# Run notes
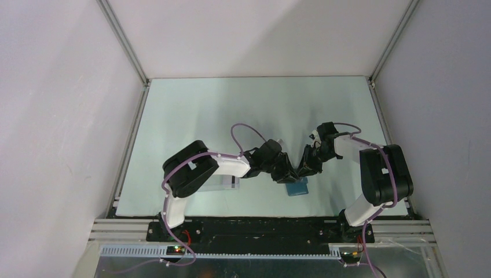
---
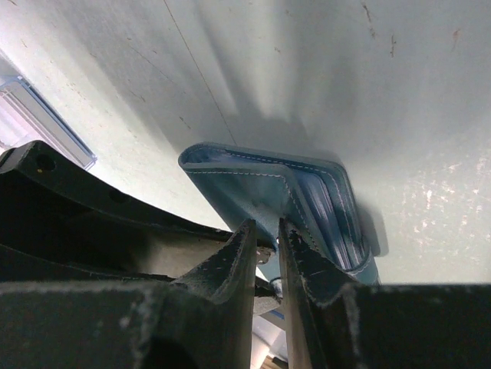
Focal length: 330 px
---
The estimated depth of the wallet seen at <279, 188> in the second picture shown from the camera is 13 cm.
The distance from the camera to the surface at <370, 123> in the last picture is 9 cm.
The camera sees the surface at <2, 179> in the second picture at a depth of 14 cm.
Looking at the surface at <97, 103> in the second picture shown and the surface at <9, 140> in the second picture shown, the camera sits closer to the surface at <97, 103> in the second picture shown.
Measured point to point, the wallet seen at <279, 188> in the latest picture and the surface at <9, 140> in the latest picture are 28 cm apart.
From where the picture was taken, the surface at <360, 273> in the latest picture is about 14 cm away.
